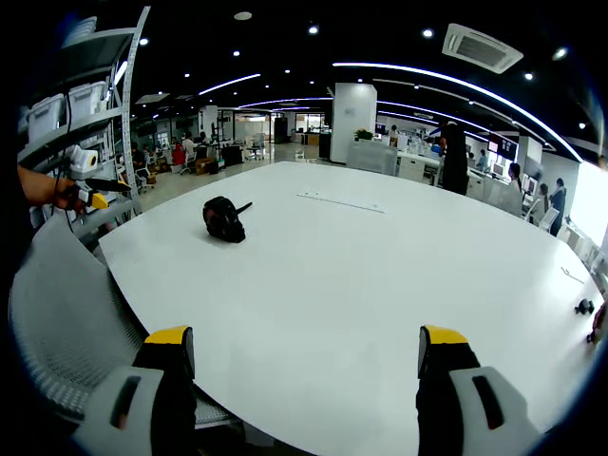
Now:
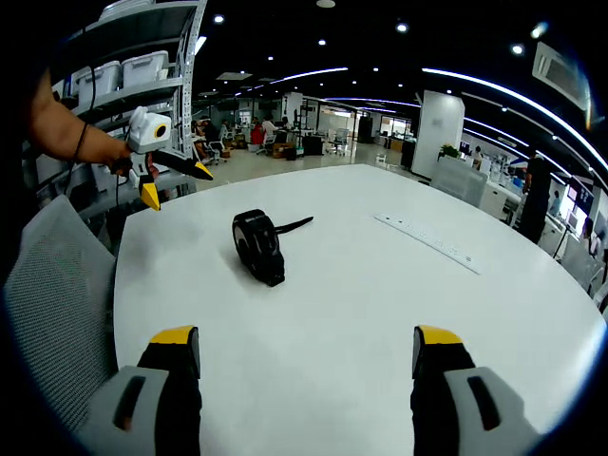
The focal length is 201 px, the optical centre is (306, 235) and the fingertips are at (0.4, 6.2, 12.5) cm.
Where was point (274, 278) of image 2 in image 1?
[239, 237]
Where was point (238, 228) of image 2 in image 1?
[210, 209]
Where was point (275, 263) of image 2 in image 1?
[238, 227]
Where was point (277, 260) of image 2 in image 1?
[239, 226]
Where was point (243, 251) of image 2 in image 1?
[215, 223]
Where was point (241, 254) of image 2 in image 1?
[212, 228]
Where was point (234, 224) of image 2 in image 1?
[204, 209]
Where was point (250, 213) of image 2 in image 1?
[215, 199]
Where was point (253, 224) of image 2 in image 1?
[219, 203]
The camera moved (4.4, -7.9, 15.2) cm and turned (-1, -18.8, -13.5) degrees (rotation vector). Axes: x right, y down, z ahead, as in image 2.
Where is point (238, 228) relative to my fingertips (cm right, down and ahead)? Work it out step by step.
In image 1: (210, 209)
Lens distortion: too large to triangulate
Depth by eye ≈ 26.8 cm
Right of the camera ≈ -9.4 cm
Down from the camera ≈ -1.0 cm
From the fingertips = (right, down, depth) − fingertips = (-9.4, -1.0, 26.8) − (0.4, 6.2, 12.5) = (-9.8, -7.2, 14.3) cm
Between the fingers? no
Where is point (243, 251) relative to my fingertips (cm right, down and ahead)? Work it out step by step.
In image 1: (215, 223)
Lens distortion: too large to triangulate
Depth by eye ≈ 28.1 cm
Right of the camera ≈ -9.2 cm
Down from the camera ≈ 2.2 cm
From the fingertips = (right, down, depth) − fingertips = (-9.2, 2.2, 28.1) − (0.4, 6.2, 12.5) = (-9.6, -4.0, 15.6) cm
Between the fingers? no
